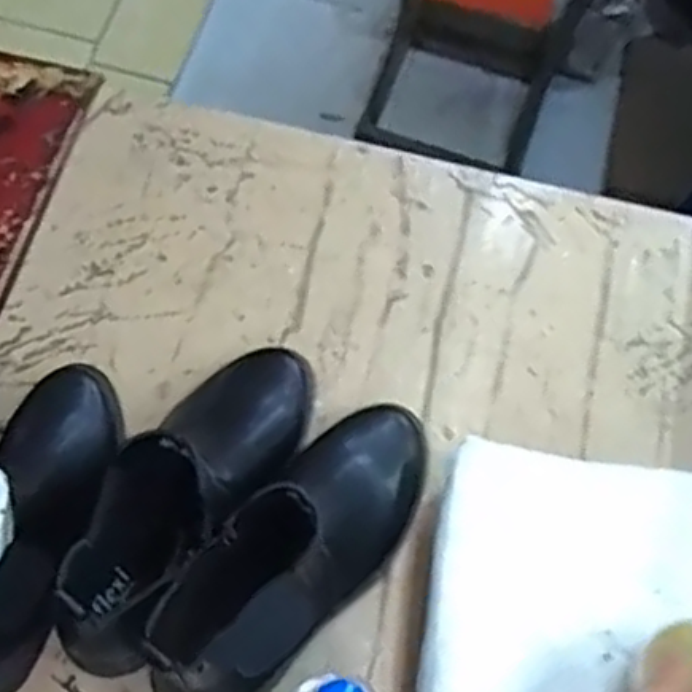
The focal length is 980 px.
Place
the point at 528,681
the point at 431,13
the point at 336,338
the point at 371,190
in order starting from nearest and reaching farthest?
the point at 528,681
the point at 336,338
the point at 371,190
the point at 431,13

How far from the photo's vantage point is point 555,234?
871 mm

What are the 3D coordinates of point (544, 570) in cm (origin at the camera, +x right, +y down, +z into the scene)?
(12.8, 14.5, 63.1)

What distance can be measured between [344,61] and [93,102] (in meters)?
1.212

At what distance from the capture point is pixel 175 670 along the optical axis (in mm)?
496

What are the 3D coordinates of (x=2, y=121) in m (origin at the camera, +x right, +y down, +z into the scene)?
(-0.308, -0.200, 0.877)

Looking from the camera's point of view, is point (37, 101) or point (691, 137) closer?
point (37, 101)

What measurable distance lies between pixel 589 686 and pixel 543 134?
1535 millimetres

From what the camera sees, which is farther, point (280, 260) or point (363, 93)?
point (363, 93)

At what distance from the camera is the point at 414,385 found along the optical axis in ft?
2.575

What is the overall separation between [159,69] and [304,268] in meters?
1.434

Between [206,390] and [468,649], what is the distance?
0.266 metres

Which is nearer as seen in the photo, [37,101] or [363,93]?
[37,101]

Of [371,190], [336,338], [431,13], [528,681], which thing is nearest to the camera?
[528,681]

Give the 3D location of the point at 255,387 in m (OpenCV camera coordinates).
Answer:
(-0.067, 0.031, 0.721)

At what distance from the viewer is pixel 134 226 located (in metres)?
0.833

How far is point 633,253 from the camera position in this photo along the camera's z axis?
0.878m

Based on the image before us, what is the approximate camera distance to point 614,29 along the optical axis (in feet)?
6.922

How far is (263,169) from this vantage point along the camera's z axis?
0.888 meters

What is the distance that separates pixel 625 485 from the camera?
0.671m

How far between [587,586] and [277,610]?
20.5cm

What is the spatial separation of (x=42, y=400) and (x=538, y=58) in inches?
61.07

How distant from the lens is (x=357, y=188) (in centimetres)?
87.7
